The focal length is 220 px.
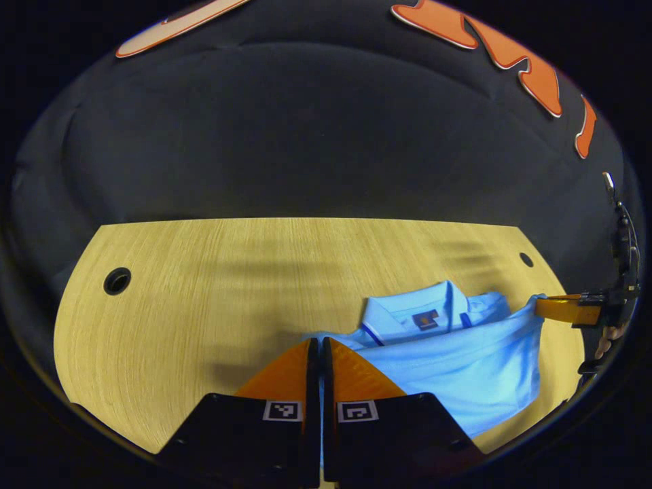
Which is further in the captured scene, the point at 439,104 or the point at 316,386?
the point at 439,104

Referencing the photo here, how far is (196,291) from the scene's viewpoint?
236 mm

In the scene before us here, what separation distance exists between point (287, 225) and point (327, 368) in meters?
0.288

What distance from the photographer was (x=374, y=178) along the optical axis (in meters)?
0.300

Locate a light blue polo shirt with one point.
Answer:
(463, 367)

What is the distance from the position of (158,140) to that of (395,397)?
1.158 ft

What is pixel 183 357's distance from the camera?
16.7 centimetres

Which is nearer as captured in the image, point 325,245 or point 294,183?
point 294,183

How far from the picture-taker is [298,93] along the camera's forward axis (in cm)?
18.0

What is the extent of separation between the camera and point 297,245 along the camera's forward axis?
32.5 centimetres

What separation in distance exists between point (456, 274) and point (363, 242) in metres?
0.174

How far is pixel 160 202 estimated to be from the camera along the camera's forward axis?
0.274 meters

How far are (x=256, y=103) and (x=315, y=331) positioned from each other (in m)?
0.299

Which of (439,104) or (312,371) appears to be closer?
(312,371)

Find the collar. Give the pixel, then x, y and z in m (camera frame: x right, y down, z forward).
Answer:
[415,316], at (0.114, 0.103, 0.246)

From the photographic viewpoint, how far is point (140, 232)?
11.55 inches

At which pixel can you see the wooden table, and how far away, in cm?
(191, 299), 22.6 cm

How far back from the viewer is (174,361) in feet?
0.522

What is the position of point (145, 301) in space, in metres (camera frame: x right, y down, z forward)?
(-0.241, 0.085, 0.205)

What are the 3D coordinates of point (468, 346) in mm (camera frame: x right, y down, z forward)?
(180, 141, 198)
